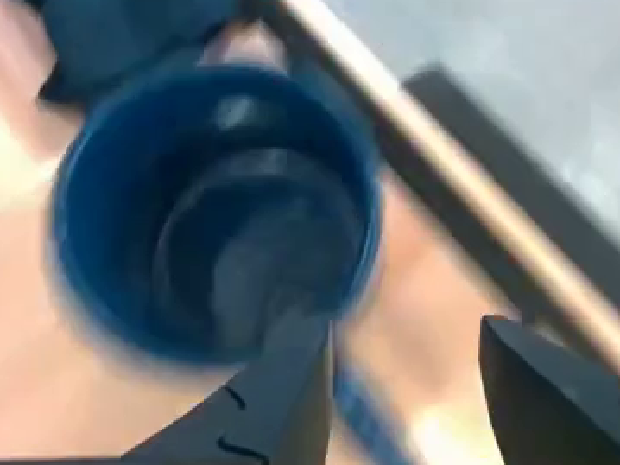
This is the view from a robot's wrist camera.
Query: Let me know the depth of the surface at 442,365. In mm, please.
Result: ~238 mm.
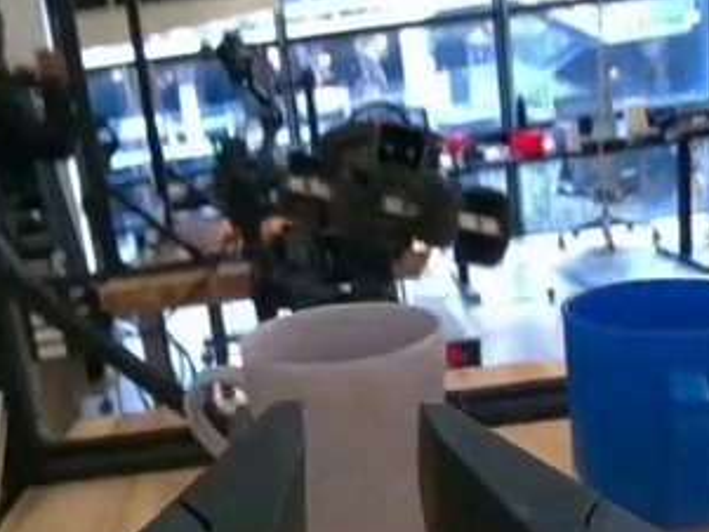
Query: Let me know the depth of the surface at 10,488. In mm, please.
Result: ~755 mm.
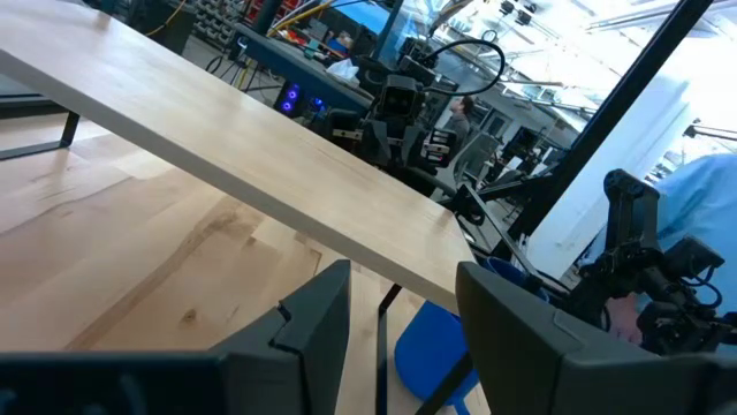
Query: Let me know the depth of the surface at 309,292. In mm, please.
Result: ~83 mm.
